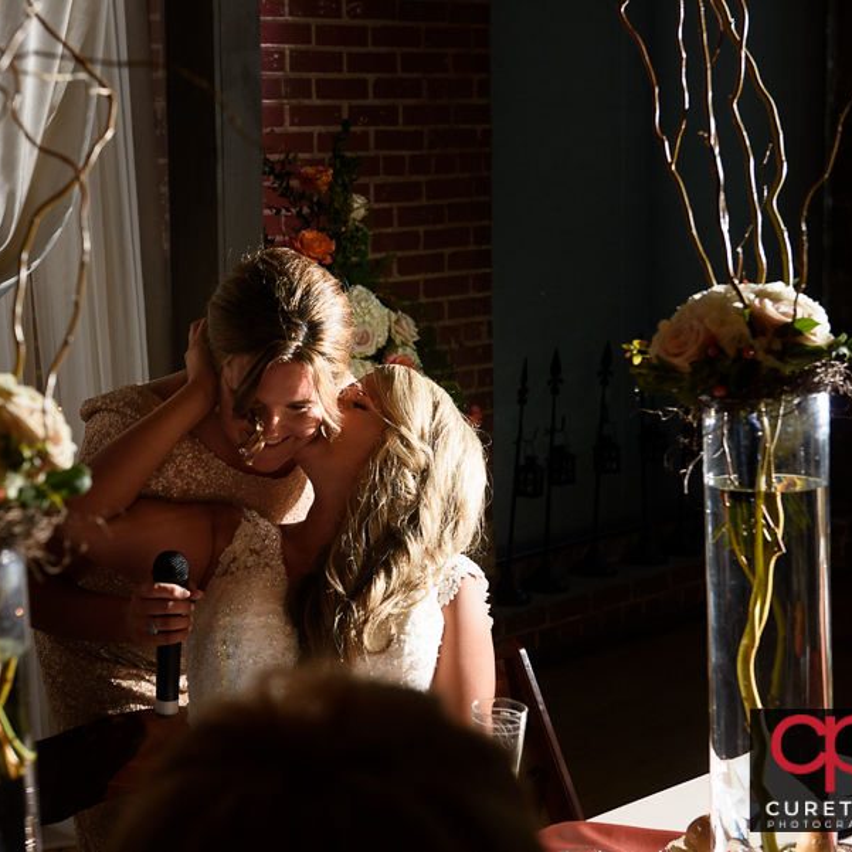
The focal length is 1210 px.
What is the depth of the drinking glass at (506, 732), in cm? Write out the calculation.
Edges: (516, 700), (516, 776)
Real span ≈ 8.1 cm
Span in the image = 776 - 700 = 76 px
Depth = focal length × real span / span in the image = 1210 × 8.1 / 76 = 129.0 cm
